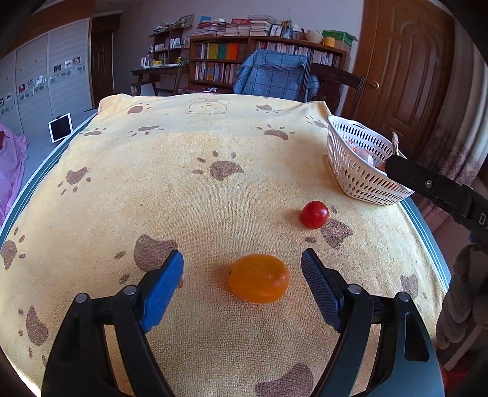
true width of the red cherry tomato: 3.2 cm
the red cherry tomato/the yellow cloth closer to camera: the red cherry tomato
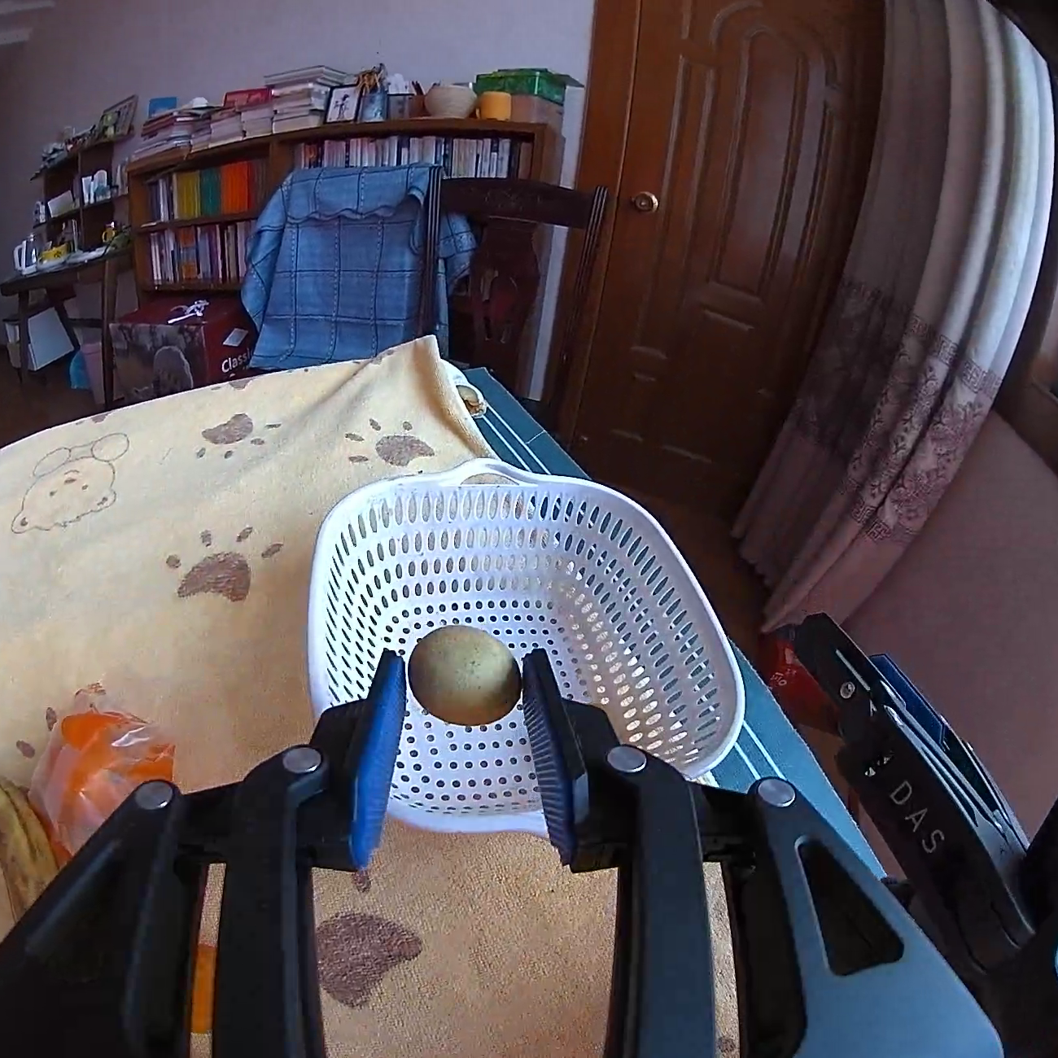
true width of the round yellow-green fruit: 2.6 cm
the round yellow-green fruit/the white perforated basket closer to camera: the round yellow-green fruit
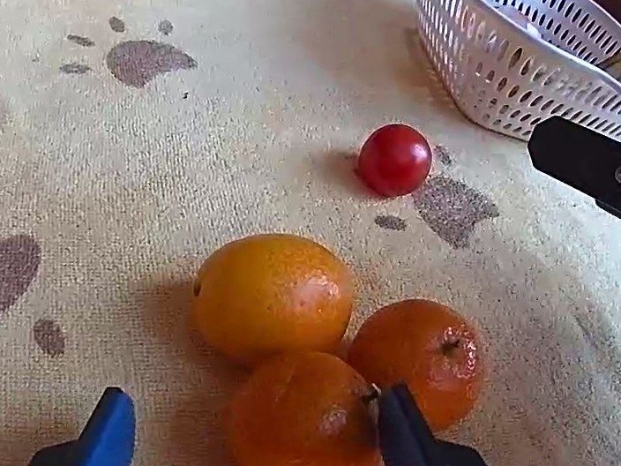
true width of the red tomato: 3.0 cm
